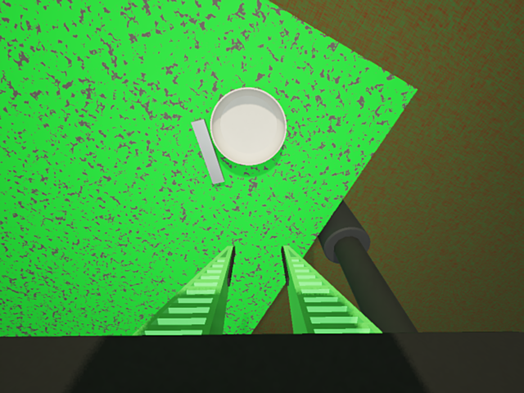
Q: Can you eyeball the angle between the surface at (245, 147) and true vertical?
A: 90°
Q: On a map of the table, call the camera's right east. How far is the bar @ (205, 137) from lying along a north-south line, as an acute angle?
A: 8°
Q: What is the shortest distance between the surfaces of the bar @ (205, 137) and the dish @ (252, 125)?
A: 0.011 m
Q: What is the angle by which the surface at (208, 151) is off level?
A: 1°
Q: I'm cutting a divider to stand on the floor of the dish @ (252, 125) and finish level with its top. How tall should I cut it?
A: 0.021 m
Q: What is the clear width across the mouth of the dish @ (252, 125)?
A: 0.105 m
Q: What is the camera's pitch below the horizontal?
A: 62°
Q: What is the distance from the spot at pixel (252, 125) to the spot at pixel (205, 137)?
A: 0.074 m
